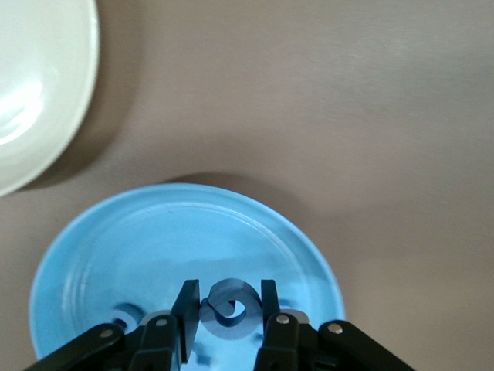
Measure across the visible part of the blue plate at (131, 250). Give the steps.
Physical size ≈ 17.1 cm
Edge pixels: (35, 278), (316, 248)
Apparent size = √((316 - 35)² + (278 - 248)²) = 283 px
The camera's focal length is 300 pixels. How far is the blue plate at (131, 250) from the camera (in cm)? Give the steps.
Depth = focal length × physical size / apparent size = 300 × 17.1 / 283 = 18.1 cm
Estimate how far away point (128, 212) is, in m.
0.186
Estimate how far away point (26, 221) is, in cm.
20.1
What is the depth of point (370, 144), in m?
0.189
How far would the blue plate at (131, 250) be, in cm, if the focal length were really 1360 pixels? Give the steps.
Depth = focal length × physical size / apparent size = 1360 × 17.1 / 283 = 82.2 cm
